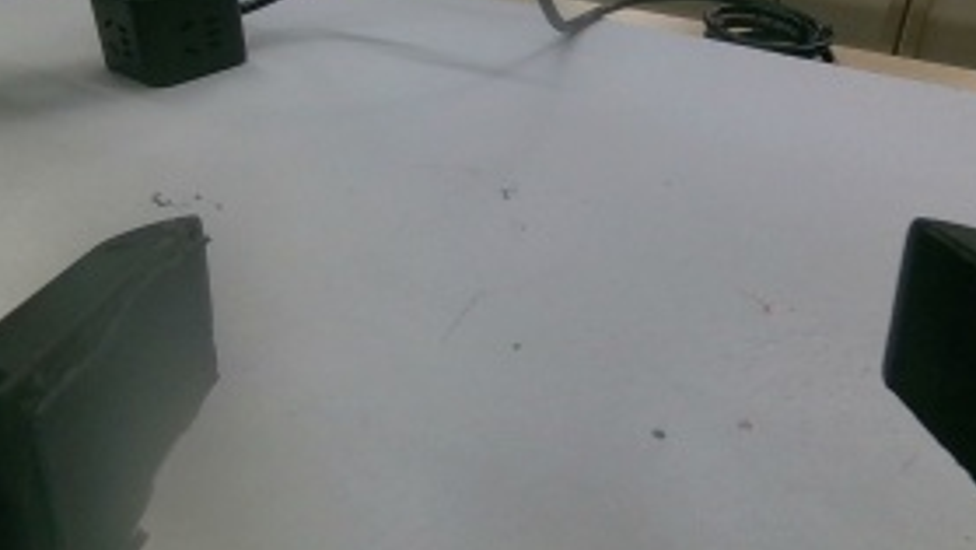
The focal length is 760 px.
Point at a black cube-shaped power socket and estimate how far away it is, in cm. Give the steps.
Position in the image: (169, 19)
Endpoints: (98, 36), (234, 3)
Size in the image = √((234 - 98)² + (36 - 3)²) = 140 px
Real size ≈ 7.3 cm
Distance from the camera = focal length · real size / size in the image = 760 · 7.3 / 140 = 39.6 cm
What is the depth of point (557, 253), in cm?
25.3
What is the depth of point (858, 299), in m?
0.230
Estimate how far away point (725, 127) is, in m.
0.339
